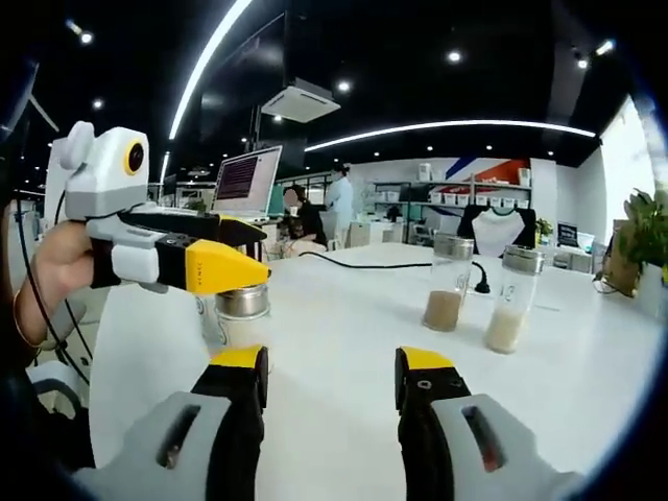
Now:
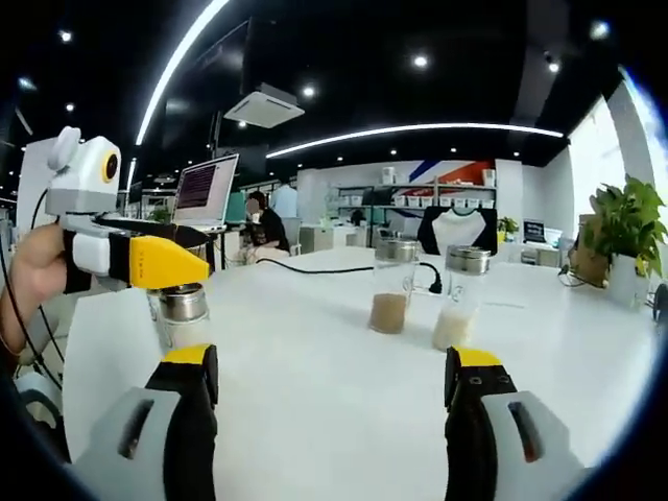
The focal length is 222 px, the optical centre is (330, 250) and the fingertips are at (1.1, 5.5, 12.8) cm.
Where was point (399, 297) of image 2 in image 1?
[453, 295]
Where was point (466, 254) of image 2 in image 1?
[522, 253]
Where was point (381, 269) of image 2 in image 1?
[438, 266]
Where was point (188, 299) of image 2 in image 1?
[249, 293]
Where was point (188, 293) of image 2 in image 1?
[249, 287]
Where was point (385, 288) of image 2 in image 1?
[440, 285]
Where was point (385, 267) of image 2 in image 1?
[442, 264]
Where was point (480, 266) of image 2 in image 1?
[535, 266]
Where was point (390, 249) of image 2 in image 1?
[449, 246]
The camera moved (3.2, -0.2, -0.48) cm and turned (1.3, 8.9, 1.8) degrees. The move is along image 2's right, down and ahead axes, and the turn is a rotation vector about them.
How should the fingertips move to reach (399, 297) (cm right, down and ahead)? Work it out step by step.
Match in image 1: (453, 295)
Lens distortion: too large to triangulate
Depth by eye ≈ 26.7 cm
Right of the camera ≈ 8.8 cm
Down from the camera ≈ 6.1 cm
From the fingertips = (right, down, depth) - fingertips = (8.8, 6.1, 26.7) - (1.1, 5.5, 12.8) = (7.7, 0.6, 13.9) cm
If I closed now, would that point be between the fingertips? no
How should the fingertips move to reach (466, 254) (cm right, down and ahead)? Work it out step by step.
Match in image 1: (522, 253)
Lens distortion: too large to triangulate
Depth by eye ≈ 19.9 cm
Right of the camera ≈ 14.1 cm
Down from the camera ≈ 0.4 cm
From the fingertips = (right, down, depth) - fingertips = (14.1, 0.4, 19.9) - (1.1, 5.5, 12.8) = (13.0, -5.1, 7.1) cm
If I closed now, would that point be between the fingertips? no
